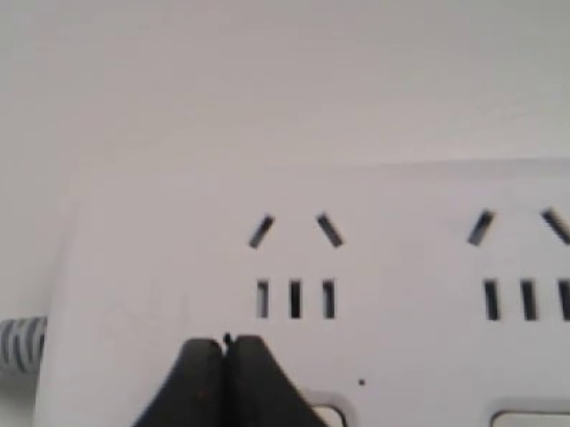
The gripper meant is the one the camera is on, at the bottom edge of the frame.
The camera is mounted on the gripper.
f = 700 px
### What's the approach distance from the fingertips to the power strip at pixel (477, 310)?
Looks like 10mm.

